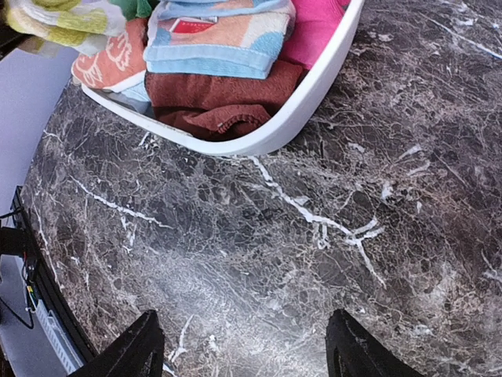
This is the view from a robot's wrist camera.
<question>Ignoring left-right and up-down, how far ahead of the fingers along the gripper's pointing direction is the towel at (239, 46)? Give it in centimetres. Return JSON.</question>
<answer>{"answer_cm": 15.6}</answer>
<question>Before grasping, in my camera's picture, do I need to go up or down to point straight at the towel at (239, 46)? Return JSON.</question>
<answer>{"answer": "up"}</answer>
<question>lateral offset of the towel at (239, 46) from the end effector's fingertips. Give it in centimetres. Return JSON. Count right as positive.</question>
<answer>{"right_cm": -0.4}</answer>
